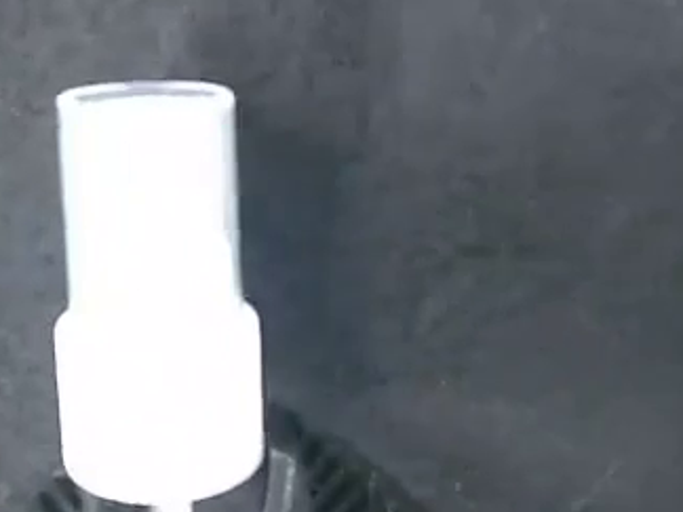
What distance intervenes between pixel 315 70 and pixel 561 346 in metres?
0.05

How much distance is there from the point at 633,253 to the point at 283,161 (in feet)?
0.14

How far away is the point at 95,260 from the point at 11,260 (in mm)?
33

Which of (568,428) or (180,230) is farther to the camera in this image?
(568,428)

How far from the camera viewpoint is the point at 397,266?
12.2 centimetres

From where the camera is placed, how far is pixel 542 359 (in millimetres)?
127

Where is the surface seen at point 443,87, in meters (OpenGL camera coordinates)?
(0.012, 0.019, -0.113)

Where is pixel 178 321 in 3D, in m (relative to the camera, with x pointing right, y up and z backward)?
(-0.017, -0.007, -0.096)

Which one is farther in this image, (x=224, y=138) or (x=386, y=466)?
(x=386, y=466)

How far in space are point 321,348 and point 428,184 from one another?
0.089 ft

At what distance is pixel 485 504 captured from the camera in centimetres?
14.0

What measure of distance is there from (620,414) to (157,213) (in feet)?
0.23

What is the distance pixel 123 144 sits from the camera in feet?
0.30

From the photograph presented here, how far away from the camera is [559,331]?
12.6cm

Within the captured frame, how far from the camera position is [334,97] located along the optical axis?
0.371ft

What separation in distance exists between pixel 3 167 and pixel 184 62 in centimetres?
2.7

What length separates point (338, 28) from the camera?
110 millimetres

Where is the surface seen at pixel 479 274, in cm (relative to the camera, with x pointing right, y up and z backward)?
(1.7, -0.2, -12.2)

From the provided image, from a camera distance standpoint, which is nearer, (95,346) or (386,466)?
(95,346)

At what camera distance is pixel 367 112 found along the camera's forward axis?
4.48 inches

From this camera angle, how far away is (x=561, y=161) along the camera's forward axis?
0.12 m
